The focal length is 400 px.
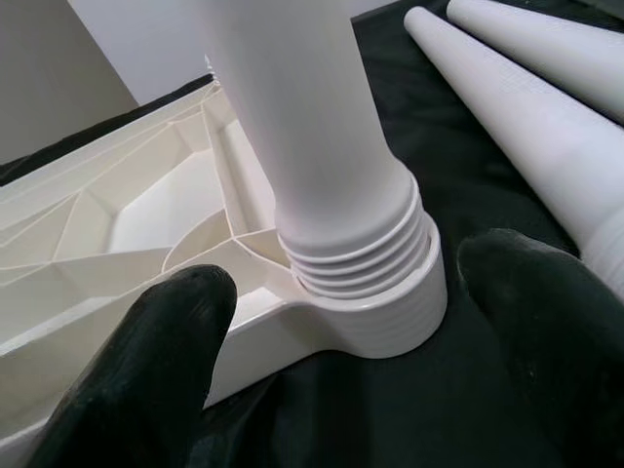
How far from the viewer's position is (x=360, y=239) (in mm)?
123

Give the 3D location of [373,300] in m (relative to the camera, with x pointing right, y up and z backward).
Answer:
(0.021, -0.024, -0.135)

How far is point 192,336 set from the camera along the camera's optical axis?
0.07 m

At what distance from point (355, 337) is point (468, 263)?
0.213 feet

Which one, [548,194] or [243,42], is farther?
[548,194]

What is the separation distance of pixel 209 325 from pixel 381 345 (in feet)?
0.28

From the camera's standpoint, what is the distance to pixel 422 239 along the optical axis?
0.14 m

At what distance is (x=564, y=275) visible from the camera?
0.07m

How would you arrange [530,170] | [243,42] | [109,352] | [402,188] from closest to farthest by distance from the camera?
1. [109,352]
2. [243,42]
3. [402,188]
4. [530,170]

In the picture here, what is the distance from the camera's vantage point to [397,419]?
0.14 metres

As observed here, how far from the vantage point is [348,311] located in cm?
13.8

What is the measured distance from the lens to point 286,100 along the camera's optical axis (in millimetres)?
100

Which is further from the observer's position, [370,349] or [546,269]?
[370,349]

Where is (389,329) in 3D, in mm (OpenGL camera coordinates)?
(28, -36, -143)

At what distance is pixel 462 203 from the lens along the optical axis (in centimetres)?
20.6

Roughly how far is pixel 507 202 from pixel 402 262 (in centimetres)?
9.9

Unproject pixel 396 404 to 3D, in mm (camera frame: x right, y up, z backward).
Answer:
(30, -63, -142)

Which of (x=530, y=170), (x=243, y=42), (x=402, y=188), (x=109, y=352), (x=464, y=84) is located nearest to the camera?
(x=109, y=352)

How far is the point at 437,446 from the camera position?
12.8 cm

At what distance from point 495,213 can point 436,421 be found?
0.11 m

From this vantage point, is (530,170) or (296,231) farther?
(530,170)

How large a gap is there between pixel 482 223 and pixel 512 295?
4.82 inches
